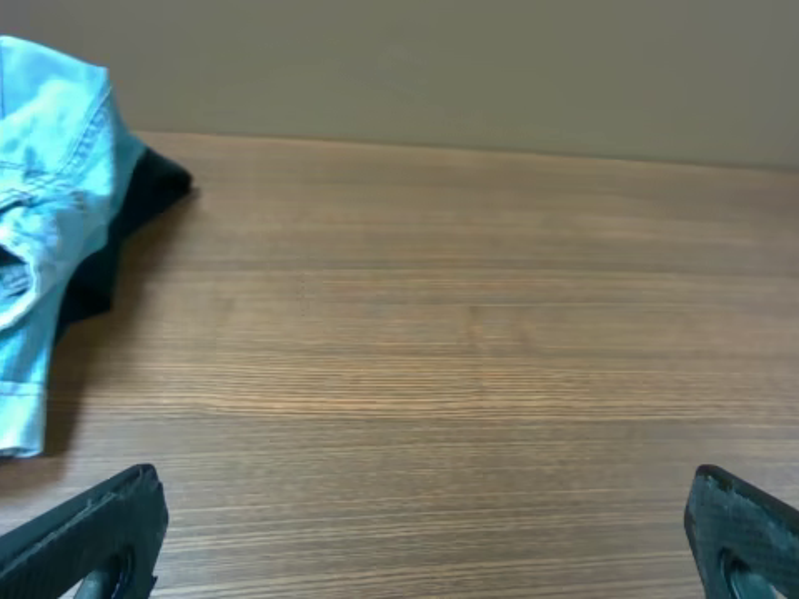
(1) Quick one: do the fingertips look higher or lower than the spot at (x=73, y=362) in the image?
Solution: lower
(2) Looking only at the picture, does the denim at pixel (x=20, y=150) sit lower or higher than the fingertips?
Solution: higher
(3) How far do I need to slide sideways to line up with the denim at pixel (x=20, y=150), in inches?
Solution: 10.0 inches left
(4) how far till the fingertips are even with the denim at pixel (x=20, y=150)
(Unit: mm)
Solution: 268 millimetres
